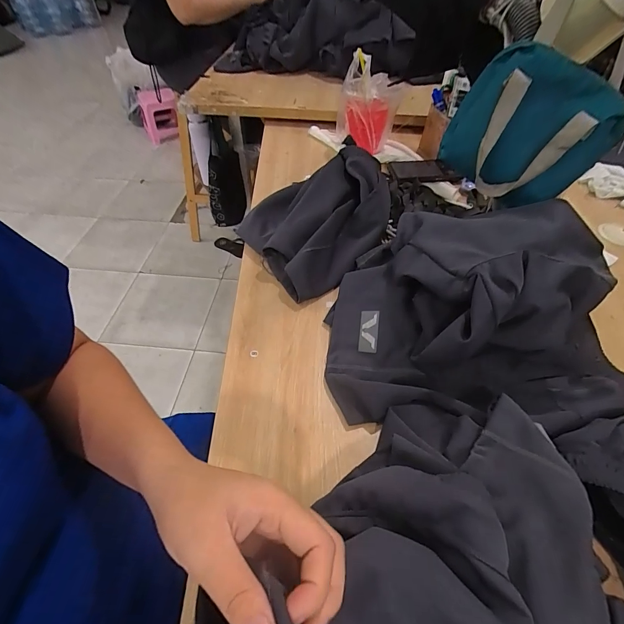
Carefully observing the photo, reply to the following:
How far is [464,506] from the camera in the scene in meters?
0.268

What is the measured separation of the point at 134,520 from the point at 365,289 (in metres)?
0.379

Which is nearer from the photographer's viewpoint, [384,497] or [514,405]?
[384,497]

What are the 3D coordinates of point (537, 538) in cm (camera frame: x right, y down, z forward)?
(19.0, 19.1, 29.4)

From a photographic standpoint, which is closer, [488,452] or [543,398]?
[488,452]

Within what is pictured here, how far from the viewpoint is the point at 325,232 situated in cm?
57.8

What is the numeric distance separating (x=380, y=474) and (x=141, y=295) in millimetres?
1551

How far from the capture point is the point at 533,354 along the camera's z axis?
0.429 meters

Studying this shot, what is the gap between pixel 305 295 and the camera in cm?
54.7

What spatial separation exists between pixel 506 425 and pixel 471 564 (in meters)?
0.143

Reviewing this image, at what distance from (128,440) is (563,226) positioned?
526mm

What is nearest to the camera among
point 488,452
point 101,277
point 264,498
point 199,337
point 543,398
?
point 264,498

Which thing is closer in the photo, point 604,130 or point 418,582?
point 418,582

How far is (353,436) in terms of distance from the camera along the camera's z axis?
41.5cm

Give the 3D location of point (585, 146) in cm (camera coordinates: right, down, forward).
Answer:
(34.6, -21.0, 44.3)

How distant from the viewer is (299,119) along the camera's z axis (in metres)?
0.936

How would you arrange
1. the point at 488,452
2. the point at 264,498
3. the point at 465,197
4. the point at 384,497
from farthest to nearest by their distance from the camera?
1. the point at 465,197
2. the point at 488,452
3. the point at 384,497
4. the point at 264,498

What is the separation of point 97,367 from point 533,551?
412mm

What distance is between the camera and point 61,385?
30.1 centimetres

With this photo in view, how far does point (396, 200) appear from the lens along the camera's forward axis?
669mm

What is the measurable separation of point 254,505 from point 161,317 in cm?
145.9

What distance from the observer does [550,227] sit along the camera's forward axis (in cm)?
42.9

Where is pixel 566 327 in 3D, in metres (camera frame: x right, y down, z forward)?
(0.298, 0.018, 0.410)
